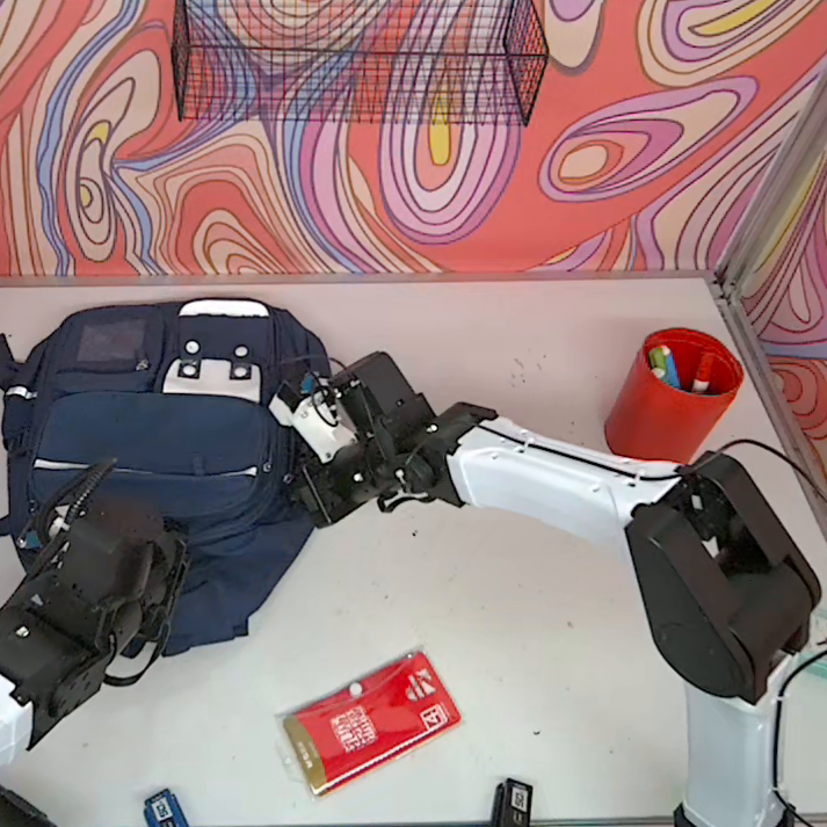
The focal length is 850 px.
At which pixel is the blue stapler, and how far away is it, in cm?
(162, 814), 75.2 cm
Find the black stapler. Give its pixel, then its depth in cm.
(510, 824), 75.0 cm
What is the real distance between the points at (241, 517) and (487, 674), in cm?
30.1
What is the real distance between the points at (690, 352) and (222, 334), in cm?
55.8
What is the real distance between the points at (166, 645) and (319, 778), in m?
0.199
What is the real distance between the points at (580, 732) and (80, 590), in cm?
53.2
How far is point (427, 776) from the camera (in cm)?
81.4
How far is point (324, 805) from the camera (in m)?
0.796
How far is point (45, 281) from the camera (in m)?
1.274
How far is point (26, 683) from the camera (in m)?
0.555
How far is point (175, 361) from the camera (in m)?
0.999
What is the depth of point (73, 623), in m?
0.617
